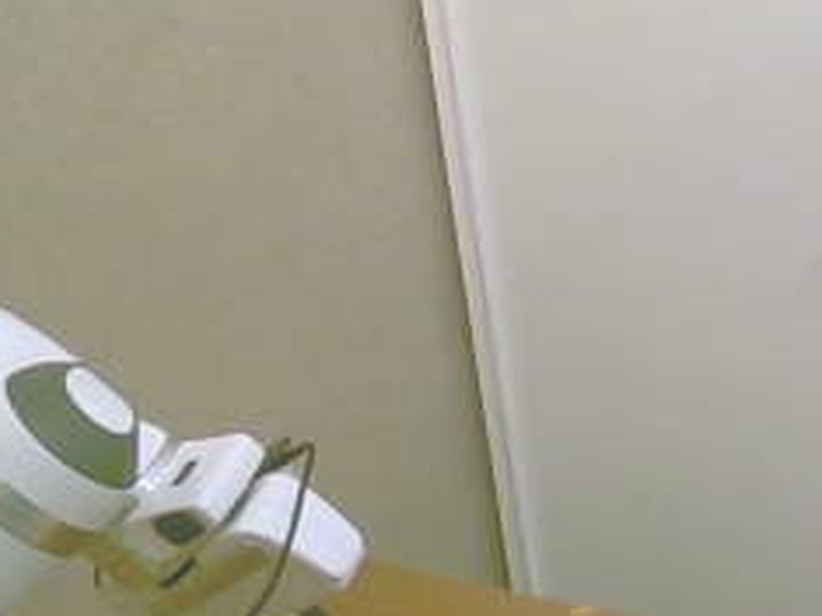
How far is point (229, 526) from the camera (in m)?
0.79
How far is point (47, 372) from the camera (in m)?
0.73
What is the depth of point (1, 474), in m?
0.70
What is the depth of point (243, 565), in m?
0.83
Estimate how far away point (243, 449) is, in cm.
81.2
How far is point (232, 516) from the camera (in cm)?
79.5
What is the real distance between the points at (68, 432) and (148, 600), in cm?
21.6
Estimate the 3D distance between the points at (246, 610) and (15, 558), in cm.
17.7
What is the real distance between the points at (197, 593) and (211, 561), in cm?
4.0
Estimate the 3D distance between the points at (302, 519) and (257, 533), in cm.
2.9
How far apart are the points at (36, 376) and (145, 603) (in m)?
0.23
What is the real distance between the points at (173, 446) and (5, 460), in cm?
14.8
